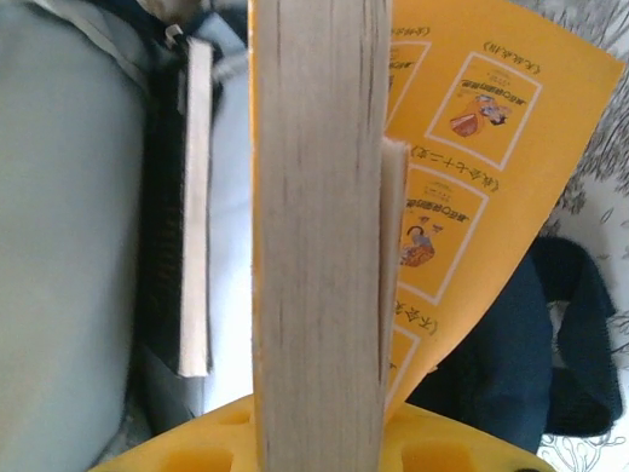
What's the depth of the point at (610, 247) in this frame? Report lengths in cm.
16.7

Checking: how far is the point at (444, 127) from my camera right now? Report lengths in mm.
89

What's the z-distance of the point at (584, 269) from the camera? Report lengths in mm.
171

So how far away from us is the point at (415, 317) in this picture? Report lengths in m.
0.080

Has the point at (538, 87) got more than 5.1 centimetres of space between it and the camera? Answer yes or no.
Yes.

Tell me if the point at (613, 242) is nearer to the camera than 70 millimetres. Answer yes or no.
No.

